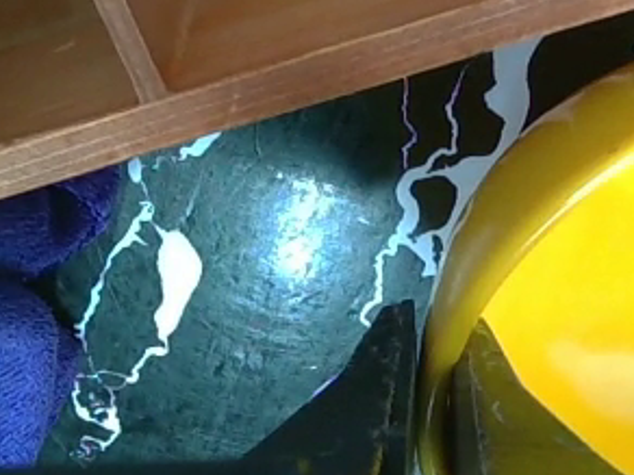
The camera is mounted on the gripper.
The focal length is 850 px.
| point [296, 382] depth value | 19.5 centimetres |
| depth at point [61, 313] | 18.2 centimetres |
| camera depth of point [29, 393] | 16.3 centimetres |
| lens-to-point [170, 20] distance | 12.0 centimetres |
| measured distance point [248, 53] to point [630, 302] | 9.6 centimetres |
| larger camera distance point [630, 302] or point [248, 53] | point [630, 302] |
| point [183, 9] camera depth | 13.0 centimetres |
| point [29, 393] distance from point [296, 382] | 5.7 centimetres |
